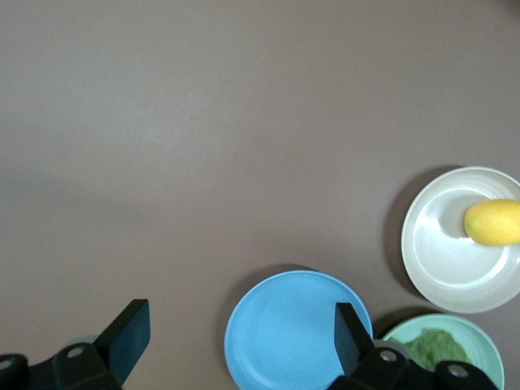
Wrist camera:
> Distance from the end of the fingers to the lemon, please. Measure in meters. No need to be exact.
about 0.38 meters
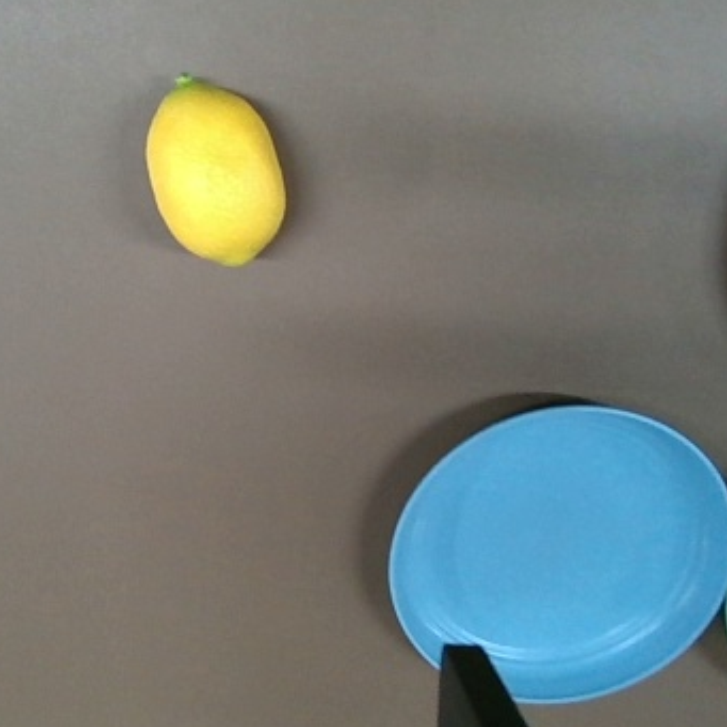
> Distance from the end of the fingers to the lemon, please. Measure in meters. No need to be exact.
about 0.26 meters
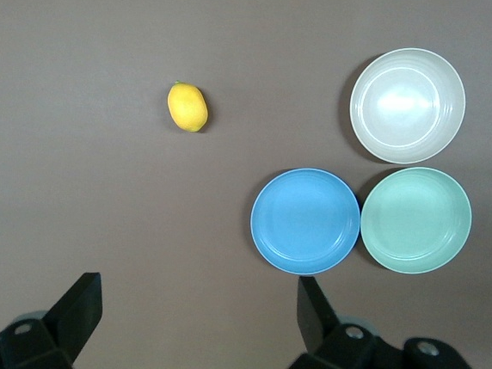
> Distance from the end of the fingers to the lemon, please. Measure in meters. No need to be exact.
about 0.42 meters
